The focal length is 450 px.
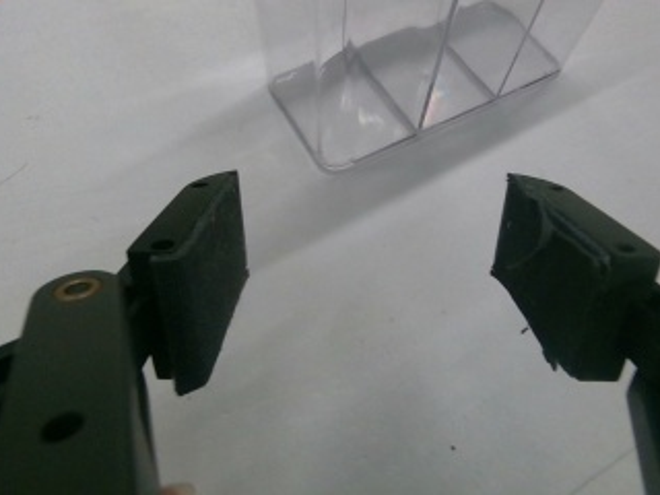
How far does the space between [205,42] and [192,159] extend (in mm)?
69

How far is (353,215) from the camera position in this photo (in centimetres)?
16.8

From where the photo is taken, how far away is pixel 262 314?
0.495ft

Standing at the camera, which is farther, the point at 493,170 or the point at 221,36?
the point at 221,36

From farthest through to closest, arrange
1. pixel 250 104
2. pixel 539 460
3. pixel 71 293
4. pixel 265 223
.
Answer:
pixel 250 104 → pixel 265 223 → pixel 539 460 → pixel 71 293

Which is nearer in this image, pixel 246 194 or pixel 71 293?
pixel 71 293

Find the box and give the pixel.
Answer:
[421, 71]

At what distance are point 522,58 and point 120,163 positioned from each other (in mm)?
179

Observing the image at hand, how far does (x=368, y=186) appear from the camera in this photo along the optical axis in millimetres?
174

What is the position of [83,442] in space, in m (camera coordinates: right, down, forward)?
(-0.028, 0.022, 0.051)

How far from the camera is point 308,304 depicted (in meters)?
0.153

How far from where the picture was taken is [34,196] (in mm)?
171

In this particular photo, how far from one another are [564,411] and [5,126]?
0.772 ft

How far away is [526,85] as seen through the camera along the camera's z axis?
0.655 ft

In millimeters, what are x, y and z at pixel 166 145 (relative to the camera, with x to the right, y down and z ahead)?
(-66, -41, 183)

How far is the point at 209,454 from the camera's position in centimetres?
13.1

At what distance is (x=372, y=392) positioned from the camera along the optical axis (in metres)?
0.140

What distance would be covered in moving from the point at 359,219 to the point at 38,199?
12.2 centimetres
